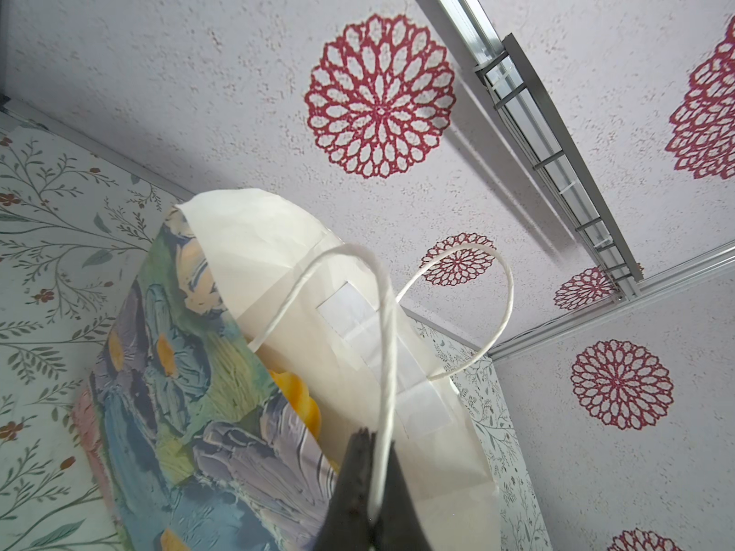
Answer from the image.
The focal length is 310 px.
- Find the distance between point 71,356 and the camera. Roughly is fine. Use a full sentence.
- Relative to the camera, point 71,356 sits at a depth of 30 cm.
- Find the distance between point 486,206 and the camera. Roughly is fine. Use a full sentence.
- Relative to the camera, point 486,206 sits at a depth of 59 cm.
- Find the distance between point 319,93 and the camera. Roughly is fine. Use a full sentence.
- Relative to the camera, point 319,93 sits at a depth of 42 cm.
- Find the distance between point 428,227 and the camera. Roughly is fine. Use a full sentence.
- Relative to the camera, point 428,227 sits at a depth of 62 cm.
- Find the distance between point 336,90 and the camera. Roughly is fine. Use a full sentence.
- Relative to the camera, point 336,90 sits at a depth of 41 cm.
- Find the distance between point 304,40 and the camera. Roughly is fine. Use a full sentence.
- Relative to the camera, point 304,40 sits at a depth of 37 cm.
